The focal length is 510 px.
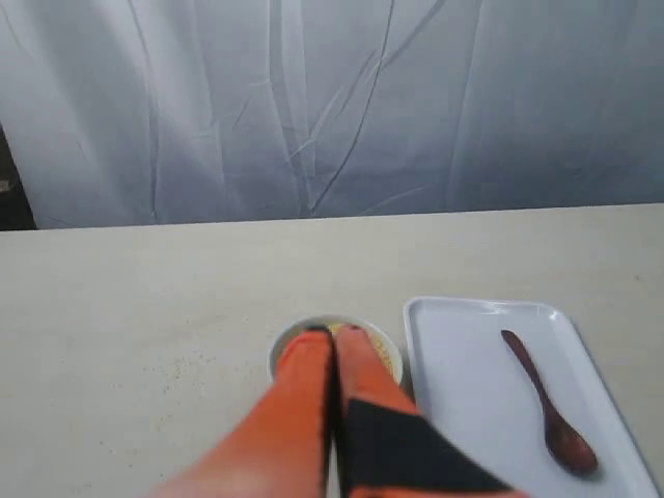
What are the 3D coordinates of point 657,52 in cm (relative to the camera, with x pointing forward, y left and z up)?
(81.0, -51.3, 27.3)

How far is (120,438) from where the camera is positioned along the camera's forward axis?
467mm

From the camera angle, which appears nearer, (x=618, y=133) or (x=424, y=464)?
(x=424, y=464)

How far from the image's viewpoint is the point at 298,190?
2.947 feet

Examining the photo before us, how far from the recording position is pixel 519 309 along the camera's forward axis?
620mm

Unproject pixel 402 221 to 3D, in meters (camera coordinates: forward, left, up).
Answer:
(0.781, -0.109, 0.007)

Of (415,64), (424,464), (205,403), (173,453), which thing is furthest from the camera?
(415,64)

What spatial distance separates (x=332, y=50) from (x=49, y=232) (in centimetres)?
48.5

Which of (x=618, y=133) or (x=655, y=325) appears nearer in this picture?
(x=655, y=325)

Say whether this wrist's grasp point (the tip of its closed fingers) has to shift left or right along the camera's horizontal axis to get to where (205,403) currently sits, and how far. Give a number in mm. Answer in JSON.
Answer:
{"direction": "left", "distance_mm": 123}

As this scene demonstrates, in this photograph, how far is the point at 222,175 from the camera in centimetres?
86.1

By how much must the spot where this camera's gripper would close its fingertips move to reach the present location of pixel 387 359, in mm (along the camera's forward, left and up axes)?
(371, -53, -96)

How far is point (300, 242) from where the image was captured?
728 millimetres

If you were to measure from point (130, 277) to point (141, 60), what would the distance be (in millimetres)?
312

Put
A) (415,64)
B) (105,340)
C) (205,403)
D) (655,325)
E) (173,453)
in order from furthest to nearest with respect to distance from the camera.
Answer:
(415,64) > (655,325) > (105,340) > (205,403) > (173,453)

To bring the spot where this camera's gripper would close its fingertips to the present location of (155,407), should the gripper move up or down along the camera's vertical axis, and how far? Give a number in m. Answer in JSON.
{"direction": "down", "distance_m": 0.142}

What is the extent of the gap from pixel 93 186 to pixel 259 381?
488 millimetres

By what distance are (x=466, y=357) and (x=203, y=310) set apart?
30.5cm

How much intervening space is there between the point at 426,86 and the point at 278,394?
0.786m

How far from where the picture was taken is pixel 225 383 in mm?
520

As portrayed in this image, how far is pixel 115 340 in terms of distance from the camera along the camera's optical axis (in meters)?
0.564

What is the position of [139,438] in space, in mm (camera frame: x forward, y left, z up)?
(467, 173, -192)

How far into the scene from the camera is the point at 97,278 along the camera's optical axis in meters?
0.649

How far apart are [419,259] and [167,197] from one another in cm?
43.9

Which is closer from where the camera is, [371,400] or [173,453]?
[371,400]

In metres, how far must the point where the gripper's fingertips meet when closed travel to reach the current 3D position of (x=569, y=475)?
0.433

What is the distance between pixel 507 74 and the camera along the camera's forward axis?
81.2 cm
